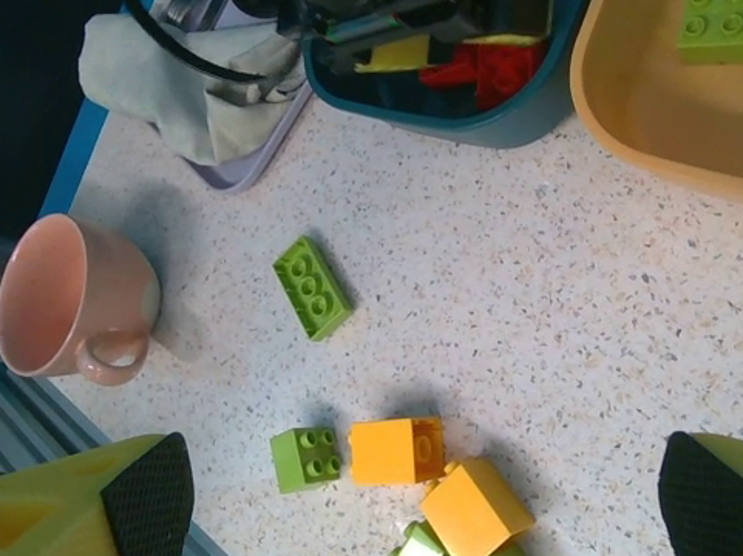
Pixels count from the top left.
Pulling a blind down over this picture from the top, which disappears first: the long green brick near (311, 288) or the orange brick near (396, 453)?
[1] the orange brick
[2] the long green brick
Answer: [2] the long green brick
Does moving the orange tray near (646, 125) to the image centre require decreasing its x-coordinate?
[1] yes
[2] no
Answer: [1] yes
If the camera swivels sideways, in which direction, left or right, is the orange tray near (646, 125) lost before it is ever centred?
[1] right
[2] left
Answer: [2] left
